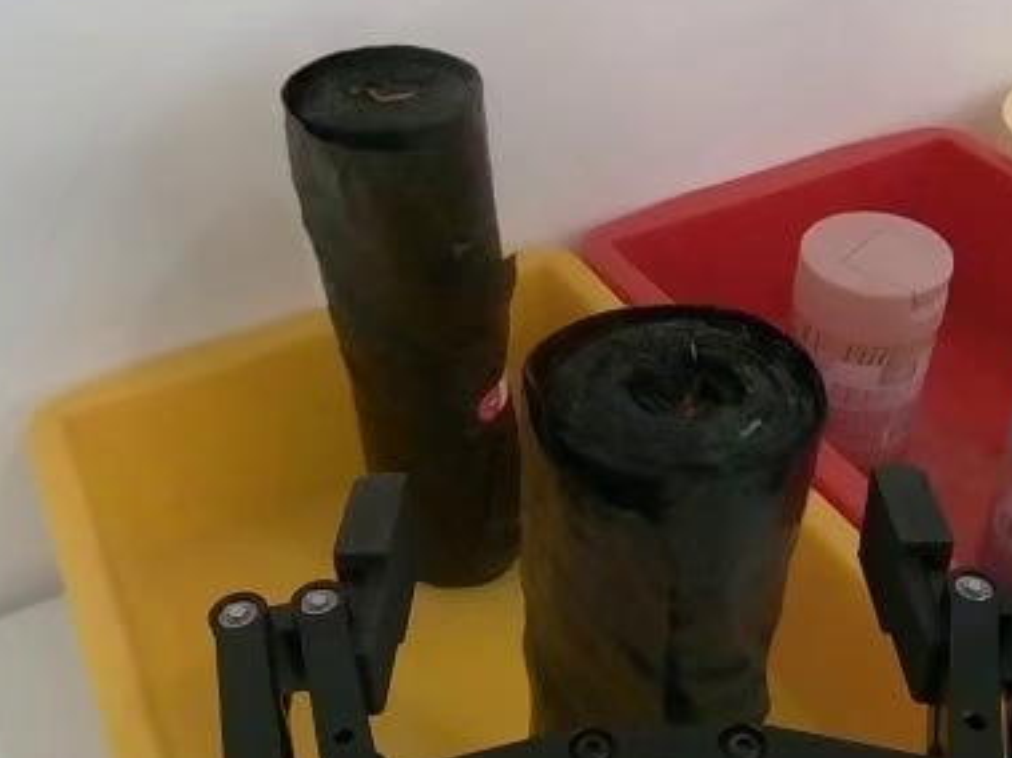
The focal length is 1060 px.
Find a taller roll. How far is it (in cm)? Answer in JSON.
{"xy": [383, 118], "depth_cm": 23.4}
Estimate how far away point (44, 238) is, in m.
0.28
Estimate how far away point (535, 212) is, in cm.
36.4
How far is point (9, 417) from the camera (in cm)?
30.1
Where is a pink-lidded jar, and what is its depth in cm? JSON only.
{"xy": [874, 270], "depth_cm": 33.0}
